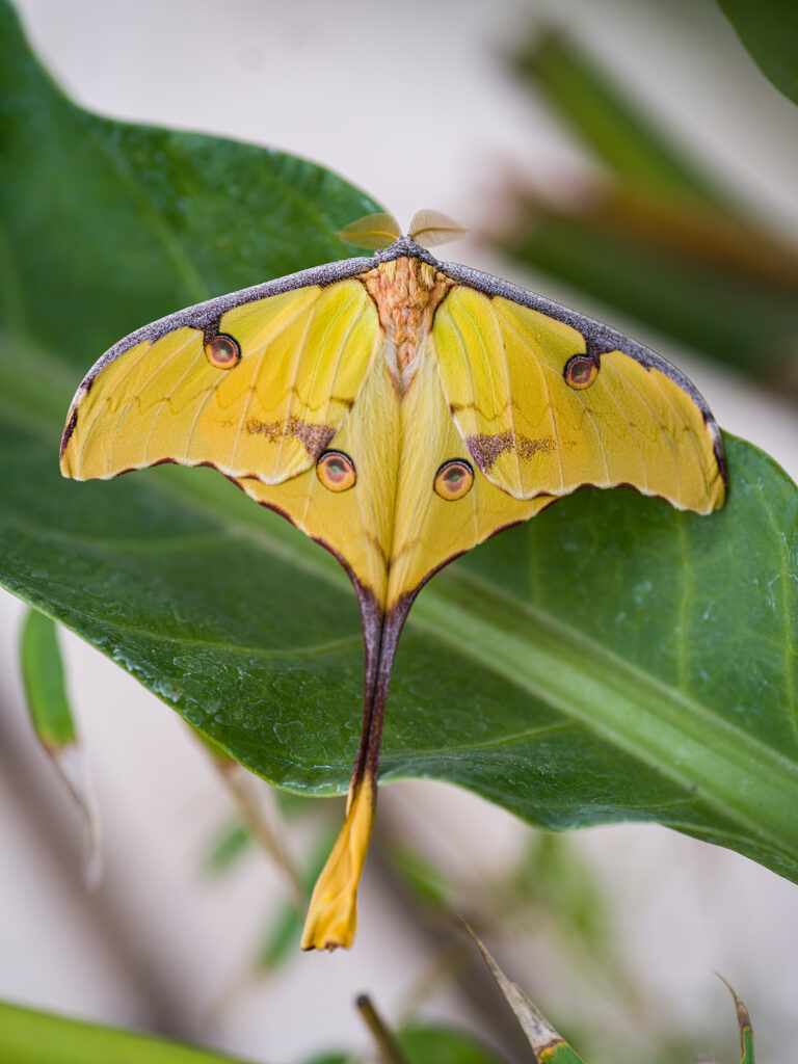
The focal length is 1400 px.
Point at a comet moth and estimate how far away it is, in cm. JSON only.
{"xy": [396, 434], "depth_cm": 27.3}
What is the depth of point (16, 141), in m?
0.326
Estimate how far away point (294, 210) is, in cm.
29.4
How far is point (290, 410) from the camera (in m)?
0.268
